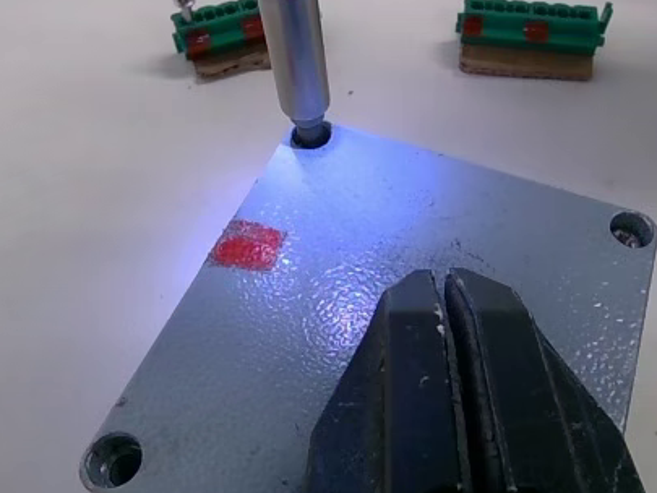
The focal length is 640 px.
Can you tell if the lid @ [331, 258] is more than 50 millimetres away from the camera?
Yep.
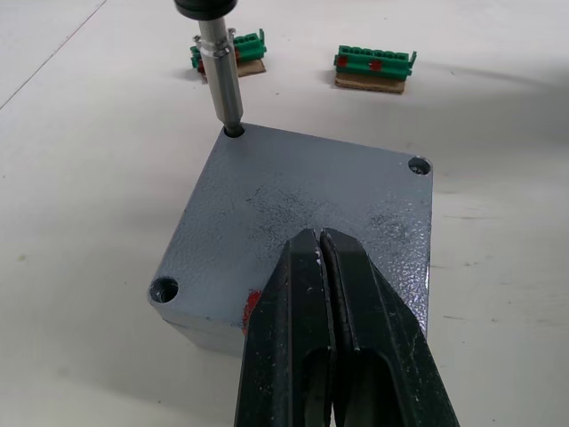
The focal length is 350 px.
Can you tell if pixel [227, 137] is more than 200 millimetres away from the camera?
Nope.
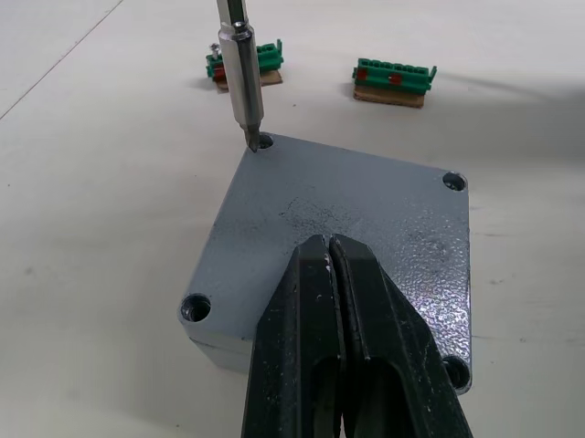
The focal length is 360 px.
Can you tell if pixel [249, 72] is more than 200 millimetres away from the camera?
Nope.
